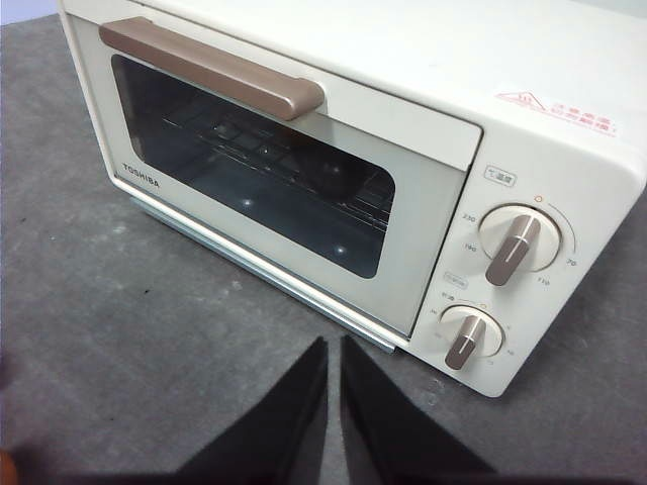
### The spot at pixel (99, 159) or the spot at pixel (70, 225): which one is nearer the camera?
spot at pixel (70, 225)

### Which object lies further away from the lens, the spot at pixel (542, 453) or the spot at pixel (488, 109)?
spot at pixel (542, 453)

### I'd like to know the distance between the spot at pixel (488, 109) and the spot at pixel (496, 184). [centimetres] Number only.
3.3

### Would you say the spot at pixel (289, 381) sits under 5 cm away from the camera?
nope

